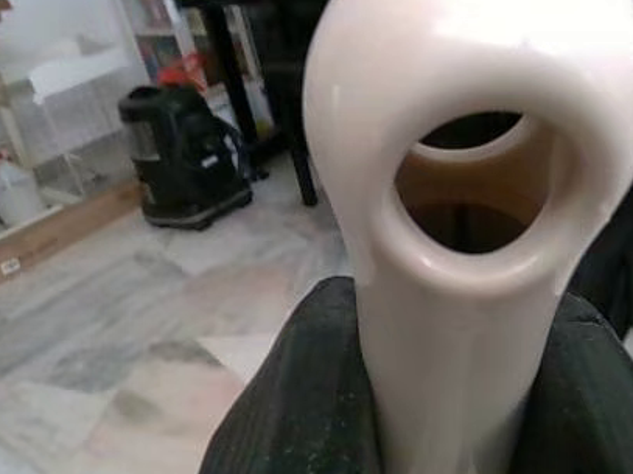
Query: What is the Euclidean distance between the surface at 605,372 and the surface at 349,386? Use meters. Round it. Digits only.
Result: 0.03
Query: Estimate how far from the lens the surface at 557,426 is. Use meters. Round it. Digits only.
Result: 0.06
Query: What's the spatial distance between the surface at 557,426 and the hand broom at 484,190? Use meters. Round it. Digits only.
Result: 0.03
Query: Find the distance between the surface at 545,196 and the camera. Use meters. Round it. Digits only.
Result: 0.06
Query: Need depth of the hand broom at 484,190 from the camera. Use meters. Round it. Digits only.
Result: 0.07
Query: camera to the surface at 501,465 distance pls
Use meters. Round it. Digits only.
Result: 0.08
